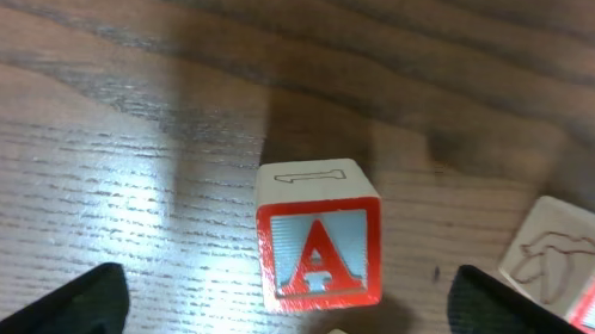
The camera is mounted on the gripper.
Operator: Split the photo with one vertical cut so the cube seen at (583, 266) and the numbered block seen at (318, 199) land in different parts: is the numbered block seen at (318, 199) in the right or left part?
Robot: Left.
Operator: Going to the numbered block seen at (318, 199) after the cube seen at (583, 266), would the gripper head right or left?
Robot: Left.
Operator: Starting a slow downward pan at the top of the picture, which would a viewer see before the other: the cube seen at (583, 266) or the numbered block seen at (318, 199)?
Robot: The numbered block.
